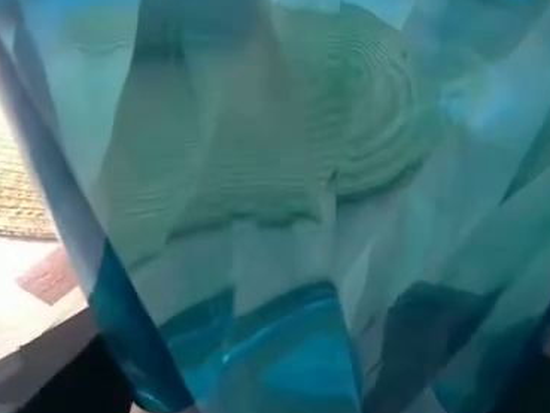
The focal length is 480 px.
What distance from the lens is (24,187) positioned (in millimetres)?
178

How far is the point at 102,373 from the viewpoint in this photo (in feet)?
0.254

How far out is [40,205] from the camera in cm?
17.0

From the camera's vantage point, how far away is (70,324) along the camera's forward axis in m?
0.081

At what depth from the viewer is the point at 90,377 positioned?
73 millimetres
